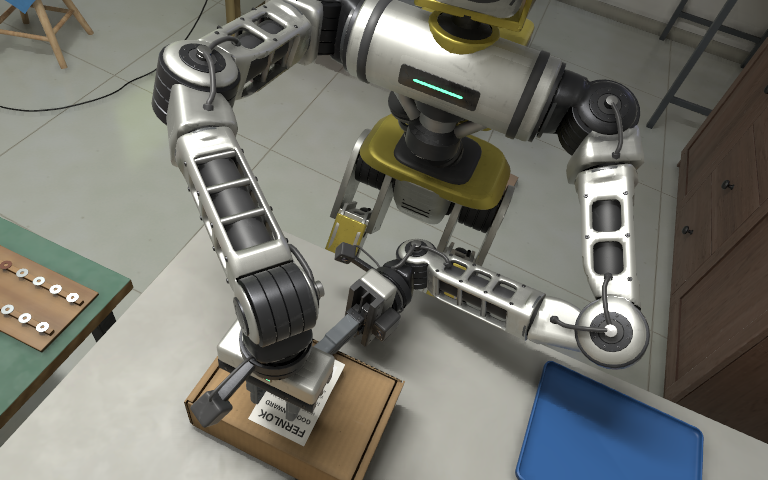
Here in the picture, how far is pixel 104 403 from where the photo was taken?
0.722m

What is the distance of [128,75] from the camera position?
2.385 meters

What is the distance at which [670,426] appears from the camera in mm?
827

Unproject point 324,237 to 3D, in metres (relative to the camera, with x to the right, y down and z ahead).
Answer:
(-0.215, -0.009, 1.974)

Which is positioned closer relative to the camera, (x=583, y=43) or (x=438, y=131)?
(x=438, y=131)

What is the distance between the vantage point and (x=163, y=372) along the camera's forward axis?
0.761m

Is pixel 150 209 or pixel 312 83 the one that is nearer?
pixel 150 209

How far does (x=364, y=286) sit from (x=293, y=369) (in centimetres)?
22.8

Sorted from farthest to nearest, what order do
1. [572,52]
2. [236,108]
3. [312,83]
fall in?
[572,52]
[312,83]
[236,108]

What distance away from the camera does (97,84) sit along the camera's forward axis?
231.5 cm

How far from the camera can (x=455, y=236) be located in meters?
2.079

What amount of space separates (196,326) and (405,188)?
0.473 meters

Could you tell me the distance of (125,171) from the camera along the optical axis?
2.027 m

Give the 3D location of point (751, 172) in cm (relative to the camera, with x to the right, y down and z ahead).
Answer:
(117.9, -21.7, 175.2)

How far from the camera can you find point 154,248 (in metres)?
1.829

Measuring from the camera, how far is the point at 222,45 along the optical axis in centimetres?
63.0

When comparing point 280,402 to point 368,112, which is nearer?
point 280,402

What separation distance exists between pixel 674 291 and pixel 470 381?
144.4cm

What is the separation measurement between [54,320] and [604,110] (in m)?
0.816

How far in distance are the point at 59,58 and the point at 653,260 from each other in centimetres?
259.1

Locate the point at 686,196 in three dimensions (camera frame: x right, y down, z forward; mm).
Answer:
(1238, -178, 2234)

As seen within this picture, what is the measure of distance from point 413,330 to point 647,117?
97.80 inches

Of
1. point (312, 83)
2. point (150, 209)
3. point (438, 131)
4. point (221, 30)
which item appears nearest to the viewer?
point (221, 30)
